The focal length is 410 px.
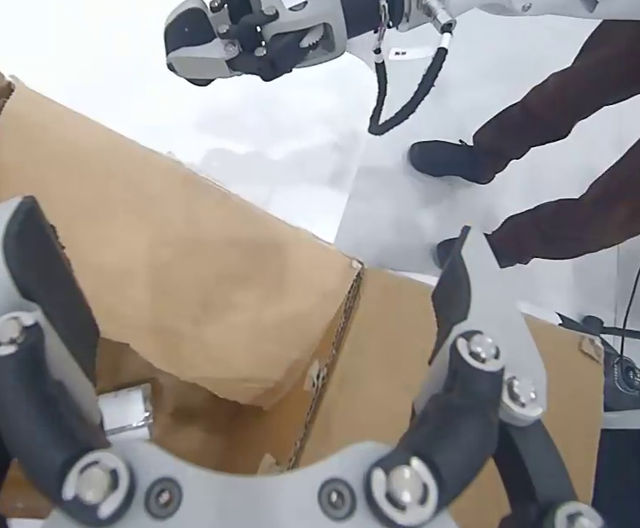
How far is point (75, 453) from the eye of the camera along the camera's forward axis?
63 millimetres

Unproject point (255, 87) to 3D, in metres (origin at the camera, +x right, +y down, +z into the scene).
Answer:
(-0.070, -0.195, 0.430)

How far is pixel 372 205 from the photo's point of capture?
1179 millimetres

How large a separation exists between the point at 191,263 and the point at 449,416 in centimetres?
18.3

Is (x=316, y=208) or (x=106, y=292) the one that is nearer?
(x=106, y=292)

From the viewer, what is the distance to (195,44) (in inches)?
10.06

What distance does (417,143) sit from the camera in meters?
1.195

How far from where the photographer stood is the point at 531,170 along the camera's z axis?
4.446 feet

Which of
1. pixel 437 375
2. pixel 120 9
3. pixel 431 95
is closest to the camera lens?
pixel 437 375

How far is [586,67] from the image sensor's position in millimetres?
772

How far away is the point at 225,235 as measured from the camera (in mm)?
230

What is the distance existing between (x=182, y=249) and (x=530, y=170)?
4.511 feet

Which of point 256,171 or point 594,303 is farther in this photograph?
point 594,303

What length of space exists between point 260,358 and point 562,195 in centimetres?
138.8

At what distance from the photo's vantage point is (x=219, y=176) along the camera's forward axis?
0.399m

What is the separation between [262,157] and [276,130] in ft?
0.121

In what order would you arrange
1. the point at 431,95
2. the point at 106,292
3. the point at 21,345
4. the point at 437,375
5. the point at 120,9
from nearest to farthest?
the point at 21,345, the point at 437,375, the point at 106,292, the point at 120,9, the point at 431,95

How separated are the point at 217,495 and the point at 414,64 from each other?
57.85 inches

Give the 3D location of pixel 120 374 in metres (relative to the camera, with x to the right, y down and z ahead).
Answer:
(-0.165, 0.094, 0.331)

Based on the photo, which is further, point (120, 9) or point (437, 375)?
point (120, 9)

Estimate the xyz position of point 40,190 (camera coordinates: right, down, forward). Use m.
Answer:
(-0.161, -0.040, 0.210)

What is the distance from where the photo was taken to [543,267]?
130.5cm

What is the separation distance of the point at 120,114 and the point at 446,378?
40.2 cm
